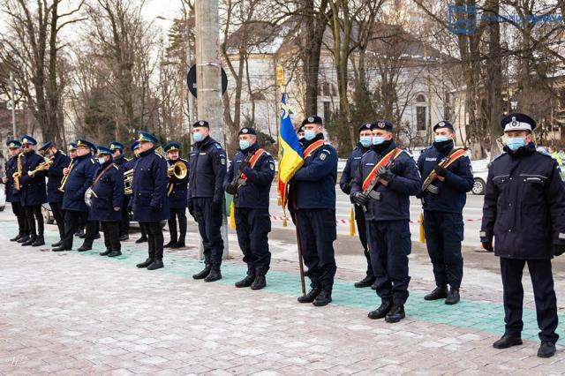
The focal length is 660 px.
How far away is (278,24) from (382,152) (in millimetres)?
27209

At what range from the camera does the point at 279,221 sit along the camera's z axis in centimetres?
1700

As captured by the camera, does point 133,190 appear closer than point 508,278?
No

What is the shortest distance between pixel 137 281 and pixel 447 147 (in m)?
4.62

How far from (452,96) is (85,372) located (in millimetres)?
56409

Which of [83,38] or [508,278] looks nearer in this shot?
[508,278]

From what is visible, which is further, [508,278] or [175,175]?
[175,175]

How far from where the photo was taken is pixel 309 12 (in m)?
33.2

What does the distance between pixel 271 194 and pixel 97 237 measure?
14056 mm

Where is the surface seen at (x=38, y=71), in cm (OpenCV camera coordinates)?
(-1570, -747, 4216)

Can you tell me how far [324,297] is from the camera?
7527 millimetres

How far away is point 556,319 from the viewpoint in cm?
554

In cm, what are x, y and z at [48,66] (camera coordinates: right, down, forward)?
(-1545, -800, 4322)

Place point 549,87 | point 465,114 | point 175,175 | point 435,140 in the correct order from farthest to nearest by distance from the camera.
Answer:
point 465,114
point 549,87
point 175,175
point 435,140

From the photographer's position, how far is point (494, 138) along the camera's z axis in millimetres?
32156

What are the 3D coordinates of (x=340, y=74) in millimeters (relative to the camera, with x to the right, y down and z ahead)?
(2999, -5884, 34000)

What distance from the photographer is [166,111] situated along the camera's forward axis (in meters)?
49.4

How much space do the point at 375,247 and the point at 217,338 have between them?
196cm

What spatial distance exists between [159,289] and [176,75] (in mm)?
39225

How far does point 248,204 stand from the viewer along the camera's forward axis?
27.5 ft

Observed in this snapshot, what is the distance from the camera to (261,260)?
8492 mm

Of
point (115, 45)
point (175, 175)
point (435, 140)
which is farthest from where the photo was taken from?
point (115, 45)

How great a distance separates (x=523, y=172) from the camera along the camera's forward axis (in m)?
5.55
